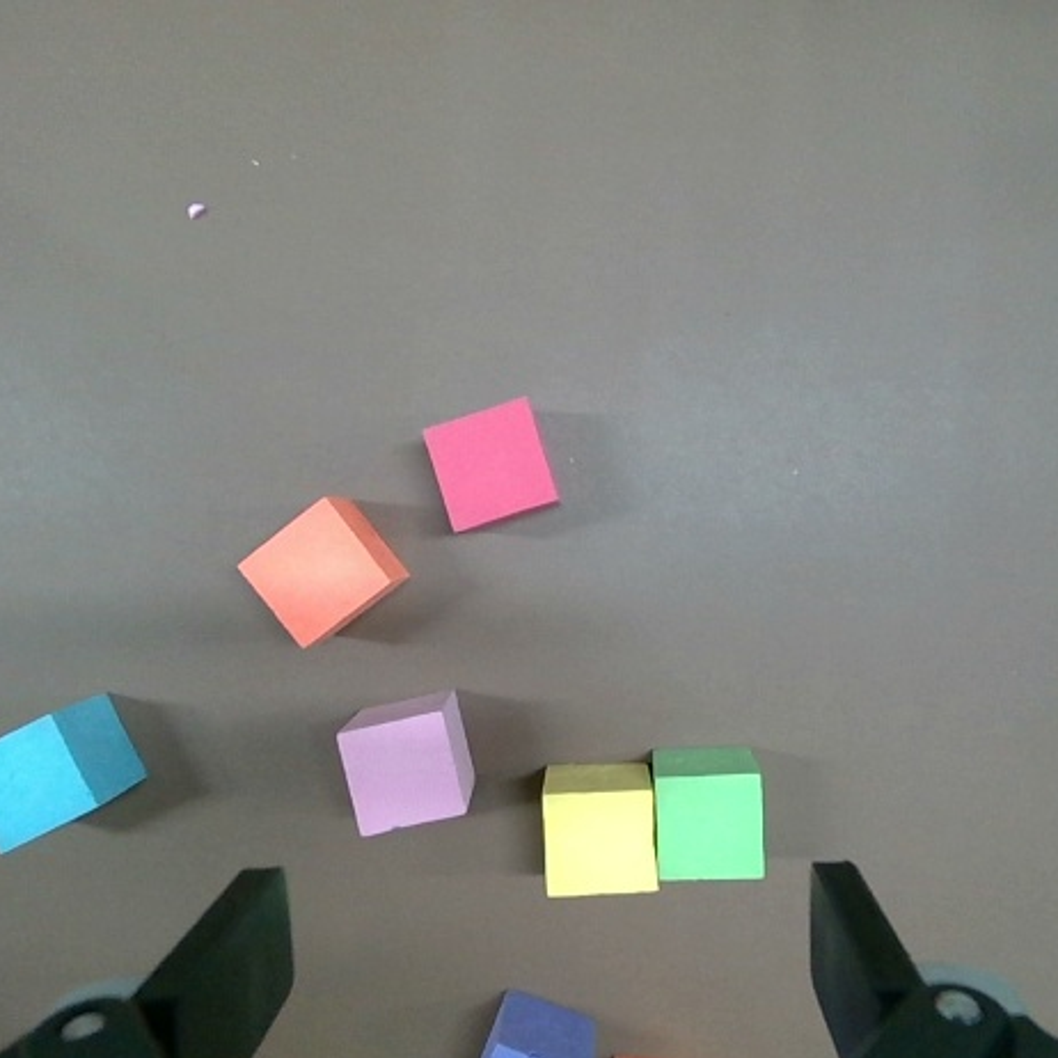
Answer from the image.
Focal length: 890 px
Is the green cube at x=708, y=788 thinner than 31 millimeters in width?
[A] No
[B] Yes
[A]
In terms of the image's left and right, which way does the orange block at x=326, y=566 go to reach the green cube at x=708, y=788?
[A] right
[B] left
[A]
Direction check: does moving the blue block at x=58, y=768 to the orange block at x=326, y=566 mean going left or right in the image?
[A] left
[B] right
[B]
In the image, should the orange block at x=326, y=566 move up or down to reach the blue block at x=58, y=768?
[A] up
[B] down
[B]
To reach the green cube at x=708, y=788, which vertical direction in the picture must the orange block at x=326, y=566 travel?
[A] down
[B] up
[A]
